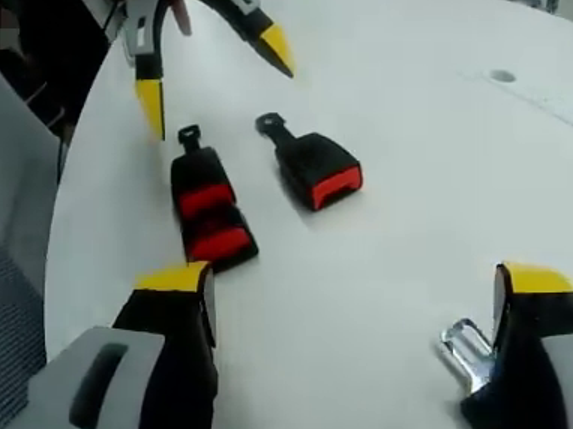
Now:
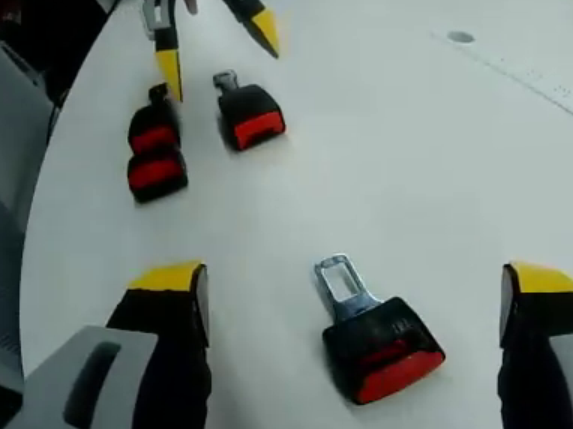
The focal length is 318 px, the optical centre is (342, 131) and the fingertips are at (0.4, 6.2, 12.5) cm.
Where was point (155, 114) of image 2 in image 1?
[197, 164]
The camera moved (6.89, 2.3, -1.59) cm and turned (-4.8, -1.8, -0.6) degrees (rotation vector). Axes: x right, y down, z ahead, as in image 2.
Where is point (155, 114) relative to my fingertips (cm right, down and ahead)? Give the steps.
Same point in image 1: (197, 164)
Lens distortion: too large to triangulate
Depth by eye ≈ 26.7 cm
Right of the camera ≈ -18.0 cm
Down from the camera ≈ -1.6 cm
Offset = (right, down, depth) − fingertips = (-18.0, -1.6, 26.7) − (0.4, 6.2, 12.5) = (-18.4, -7.8, 14.2) cm
Would the fingertips close on that exact spot? no
